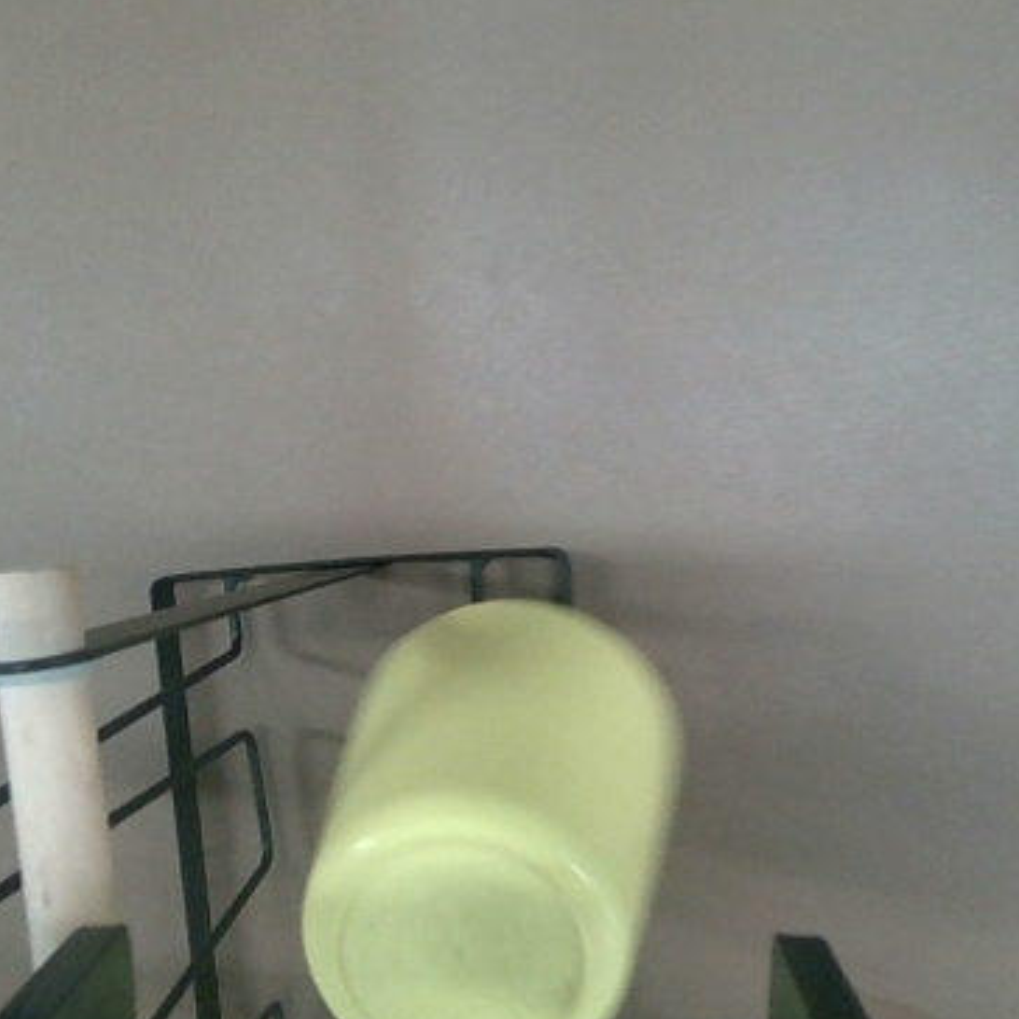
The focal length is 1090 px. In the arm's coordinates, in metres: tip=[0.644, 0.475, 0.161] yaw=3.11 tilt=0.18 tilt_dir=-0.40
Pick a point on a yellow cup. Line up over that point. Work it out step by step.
Yellow cup: pixel (482, 844)
Spot straight below the gripper: (487, 913)
Error right in the image ≈ 0.000 m
Error up in the image ≈ 0.012 m
Image right, in the arm's axes = (cos(yaw), sin(yaw)) = (cos(3.11), sin(3.11)) = (-1.000, 0.032)
Image up, in the arm's axes = (-sin(yaw), cos(yaw)) = (-0.032, -1.000)
Move = error right × image right + error up × image up = 0.000 × (-1.000, 0.032) + 0.012 × (-0.032, -1.000) = (0.000, -0.012) m
Target = tip + move = (0.644, 0.475) + (0.000, -0.012) = (0.644, 0.463) m
Distance to move = √(0.000² + (-0.012)²) = 0.012 m
Lined up before the move (within 0.02 m)? 0.012 < 0.02, so yes
